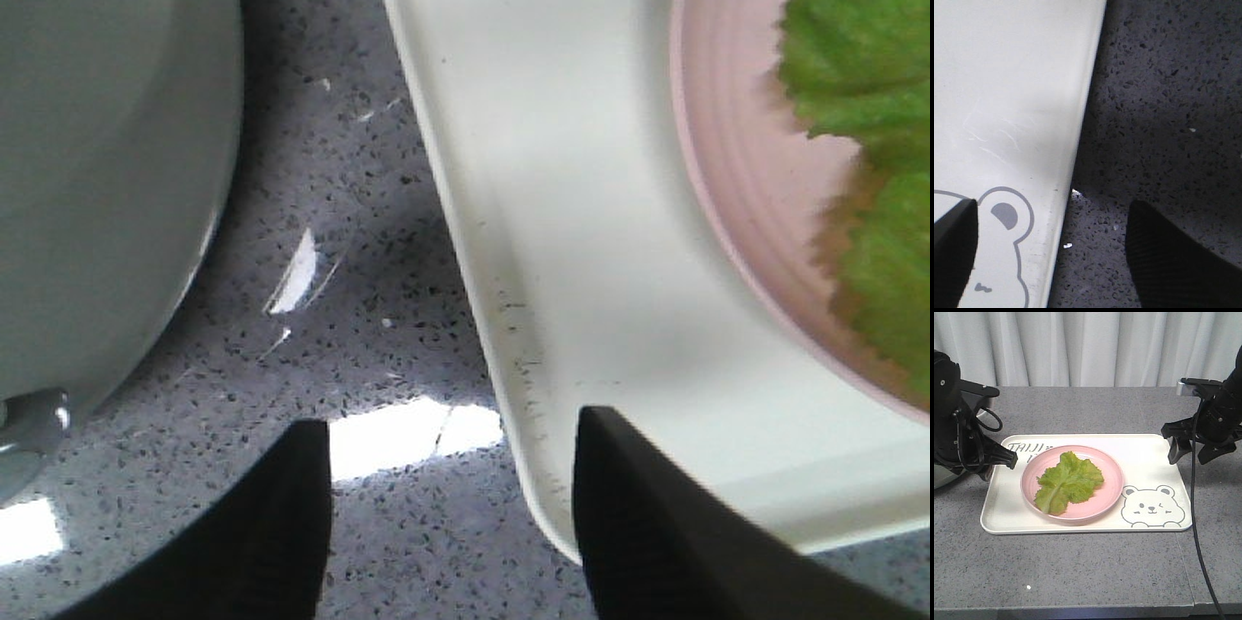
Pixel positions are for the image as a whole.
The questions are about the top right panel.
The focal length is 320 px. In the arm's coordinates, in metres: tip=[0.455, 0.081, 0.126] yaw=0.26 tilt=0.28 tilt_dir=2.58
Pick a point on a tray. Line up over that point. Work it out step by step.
Tray: at (997, 96)
Going straight down, the gripper lands at: (1073, 180)
Error right in the picture ≈ -0.044 m
Error up in the picture ≈ 0.046 m
Picture right, in the arm's axes = (cos(yaw), sin(yaw)) = (cos(0.26), sin(0.26)) = (0.966, 0.257)
Picture up, in the arm's axes = (-sin(yaw), cos(yaw)) = (-0.257, 0.966)
Move = error right · picture right + error up · picture up = -0.044 · (0.966, 0.257) + 0.046 · (-0.257, 0.966) = (-0.054, 0.033) m
Target = tip + move = (0.455, 0.081) + (-0.054, 0.033) = (0.401, 0.114) m
Distance to move = √((-0.054)² + 0.033²) = 0.063 m
Lined up already (within 0.02 m)? 0.063 ≥ 0.02, so no
